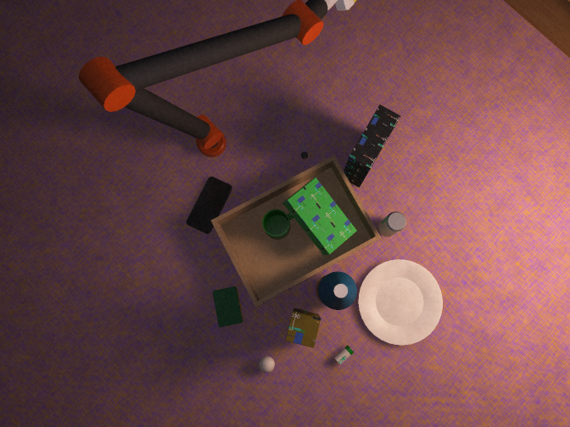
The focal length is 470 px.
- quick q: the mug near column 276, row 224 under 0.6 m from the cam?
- No.
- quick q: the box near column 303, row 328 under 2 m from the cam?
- Yes.
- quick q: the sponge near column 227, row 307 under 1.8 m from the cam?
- Yes.
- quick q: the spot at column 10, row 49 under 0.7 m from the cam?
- No.
